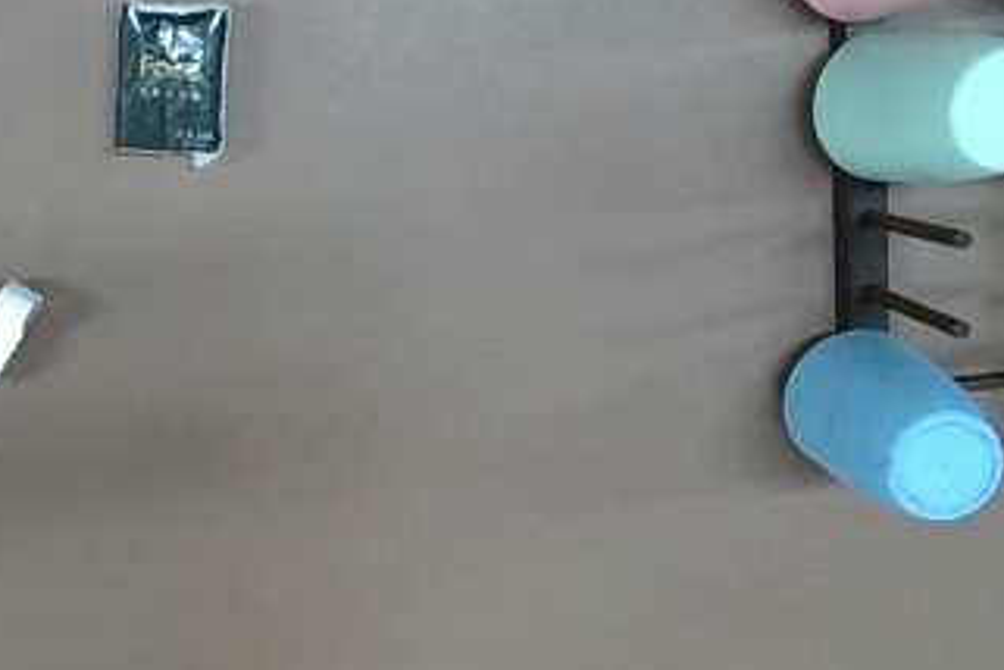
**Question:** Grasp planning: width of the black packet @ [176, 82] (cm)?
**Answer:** Maybe 5.4 cm.

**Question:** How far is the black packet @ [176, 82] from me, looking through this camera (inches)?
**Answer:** Approximately 23.7 in.

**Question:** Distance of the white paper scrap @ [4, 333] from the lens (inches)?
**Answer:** Around 24.5 in.

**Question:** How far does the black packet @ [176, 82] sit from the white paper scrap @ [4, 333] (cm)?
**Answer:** Somewhere around 15.6 cm.

